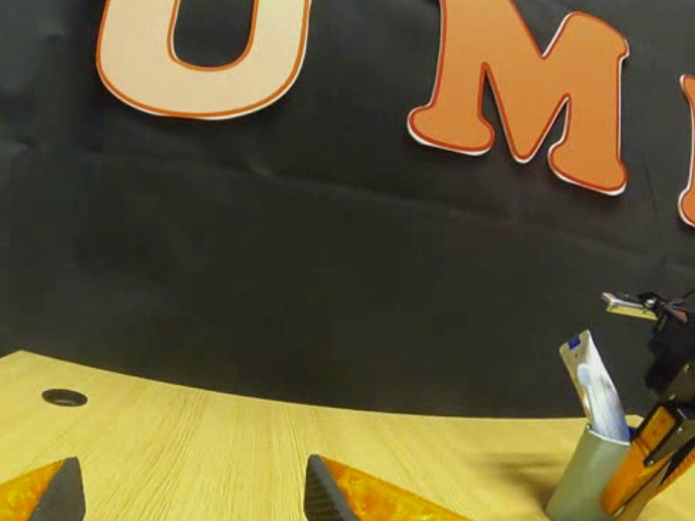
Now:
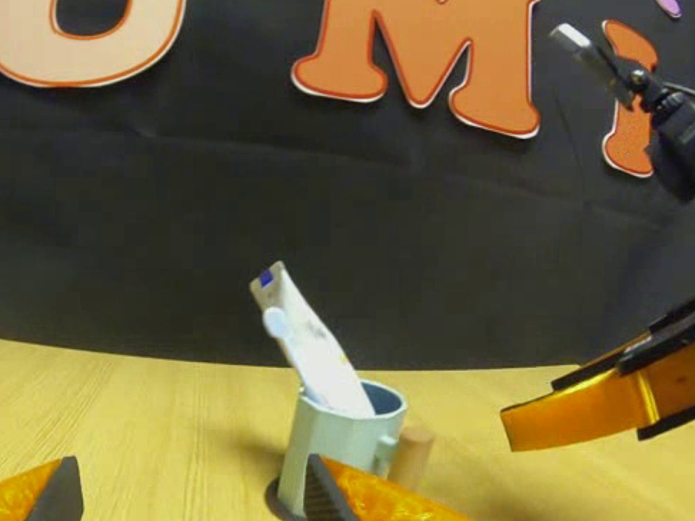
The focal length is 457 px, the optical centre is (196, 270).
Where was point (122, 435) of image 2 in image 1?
[227, 472]
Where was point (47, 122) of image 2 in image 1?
[157, 150]
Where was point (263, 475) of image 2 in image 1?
hidden
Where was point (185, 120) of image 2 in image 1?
[302, 161]
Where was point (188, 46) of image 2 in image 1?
[307, 86]
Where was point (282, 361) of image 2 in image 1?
[372, 405]
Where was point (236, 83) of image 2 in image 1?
[350, 126]
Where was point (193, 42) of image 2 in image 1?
[312, 82]
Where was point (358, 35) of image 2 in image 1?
[469, 86]
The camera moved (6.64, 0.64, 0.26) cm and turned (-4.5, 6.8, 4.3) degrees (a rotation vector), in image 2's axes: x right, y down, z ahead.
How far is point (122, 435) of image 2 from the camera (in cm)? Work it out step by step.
Match in image 1: (227, 472)
Lens distortion: too large to triangulate
Estimated depth ≈ 40.6 cm
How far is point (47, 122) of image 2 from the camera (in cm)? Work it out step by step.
Match in image 1: (157, 150)
Lens distortion: too large to triangulate
Estimated depth ≈ 54.0 cm
